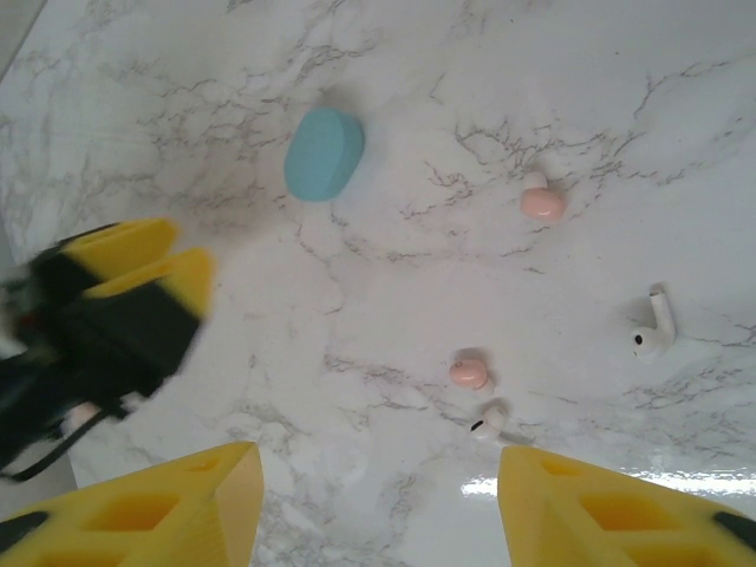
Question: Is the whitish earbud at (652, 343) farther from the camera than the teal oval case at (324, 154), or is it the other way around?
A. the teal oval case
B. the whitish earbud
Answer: A

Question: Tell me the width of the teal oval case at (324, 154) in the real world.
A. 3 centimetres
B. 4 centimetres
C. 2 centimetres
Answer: B

